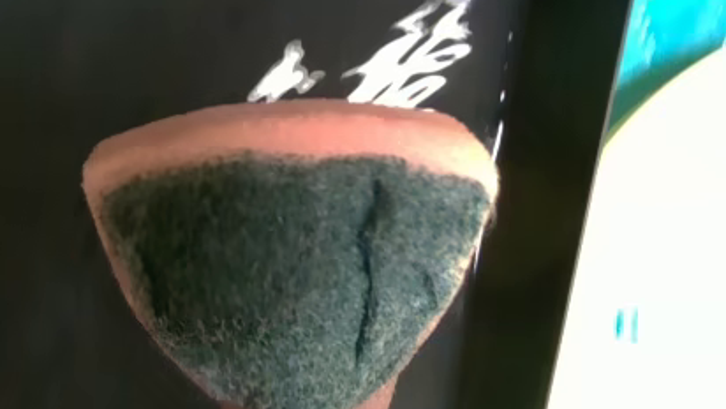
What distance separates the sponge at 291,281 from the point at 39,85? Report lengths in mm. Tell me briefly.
Roughly 119 millimeters in a straight line.
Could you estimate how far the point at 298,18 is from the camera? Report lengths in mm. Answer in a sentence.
It's about 163 millimeters away.
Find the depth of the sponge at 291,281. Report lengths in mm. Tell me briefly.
Maybe 69 millimeters.
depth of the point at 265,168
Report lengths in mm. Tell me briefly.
Depth: 67 millimeters.
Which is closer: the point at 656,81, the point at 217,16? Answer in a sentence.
The point at 217,16 is the nearer one.
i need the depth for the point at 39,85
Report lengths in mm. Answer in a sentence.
That's 148 millimeters.
